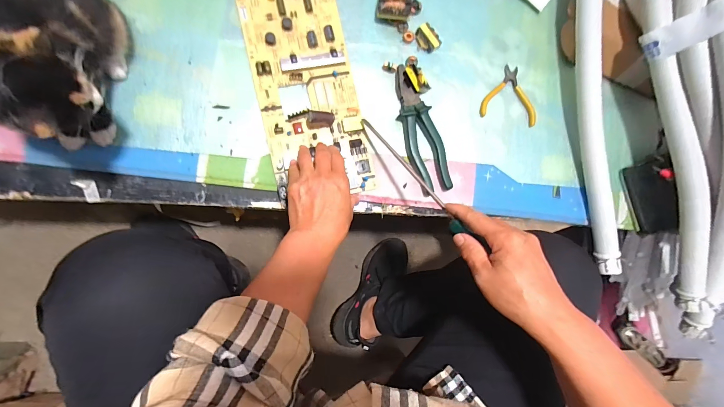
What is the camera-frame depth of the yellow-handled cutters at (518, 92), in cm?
50.6
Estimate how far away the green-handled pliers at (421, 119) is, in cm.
47.4
